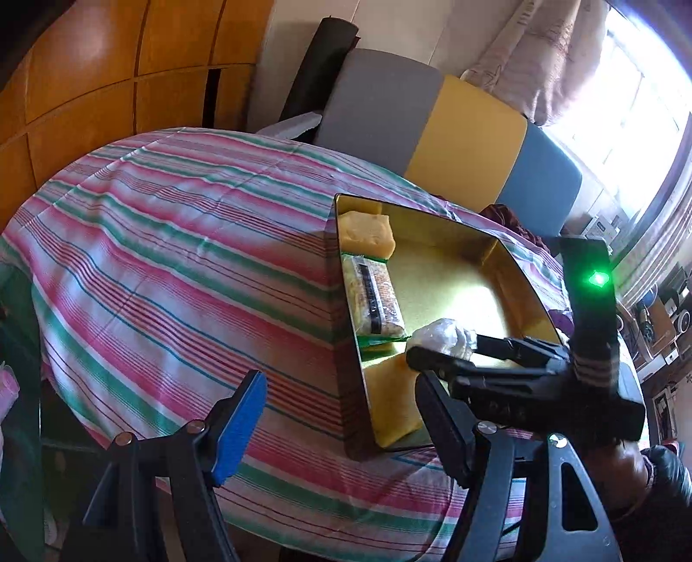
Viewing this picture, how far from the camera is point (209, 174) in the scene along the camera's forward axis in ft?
1.178

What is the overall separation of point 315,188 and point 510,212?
0.632m

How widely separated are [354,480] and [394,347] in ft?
0.404

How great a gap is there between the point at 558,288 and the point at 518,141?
2.169 ft

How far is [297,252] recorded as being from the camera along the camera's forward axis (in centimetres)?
29.3

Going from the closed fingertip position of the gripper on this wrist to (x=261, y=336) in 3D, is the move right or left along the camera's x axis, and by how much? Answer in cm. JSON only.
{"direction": "left", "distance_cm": 6.5}

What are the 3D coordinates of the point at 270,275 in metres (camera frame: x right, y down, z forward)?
(-0.071, -0.027, 0.262)

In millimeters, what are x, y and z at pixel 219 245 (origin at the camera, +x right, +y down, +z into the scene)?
(-134, -63, 270)

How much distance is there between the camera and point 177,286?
0.726ft

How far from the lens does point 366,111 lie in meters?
0.796

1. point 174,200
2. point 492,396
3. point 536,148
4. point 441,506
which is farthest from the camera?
point 536,148

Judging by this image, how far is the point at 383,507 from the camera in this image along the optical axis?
0.148m

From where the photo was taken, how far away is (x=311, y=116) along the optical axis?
787 millimetres

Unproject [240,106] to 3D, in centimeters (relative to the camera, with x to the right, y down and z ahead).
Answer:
(-48.6, -95.4, 97.3)

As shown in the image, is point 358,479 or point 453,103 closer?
point 358,479

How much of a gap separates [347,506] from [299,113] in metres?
1.185

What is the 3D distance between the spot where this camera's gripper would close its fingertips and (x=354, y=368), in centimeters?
4.1

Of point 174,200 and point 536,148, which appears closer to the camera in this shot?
point 174,200

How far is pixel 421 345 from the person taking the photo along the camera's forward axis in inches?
7.46

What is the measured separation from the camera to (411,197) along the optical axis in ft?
1.549

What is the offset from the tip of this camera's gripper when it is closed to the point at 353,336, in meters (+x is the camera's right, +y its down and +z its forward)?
(0.009, -0.012, 0.043)

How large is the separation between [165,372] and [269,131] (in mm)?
659

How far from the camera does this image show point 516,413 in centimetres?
10.4

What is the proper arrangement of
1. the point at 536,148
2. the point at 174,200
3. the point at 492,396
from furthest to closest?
the point at 536,148, the point at 174,200, the point at 492,396

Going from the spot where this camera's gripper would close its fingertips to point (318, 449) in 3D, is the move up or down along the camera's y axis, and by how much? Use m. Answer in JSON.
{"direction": "down", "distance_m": 0.070}

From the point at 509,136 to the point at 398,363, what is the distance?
1040mm

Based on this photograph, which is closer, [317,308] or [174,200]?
[317,308]
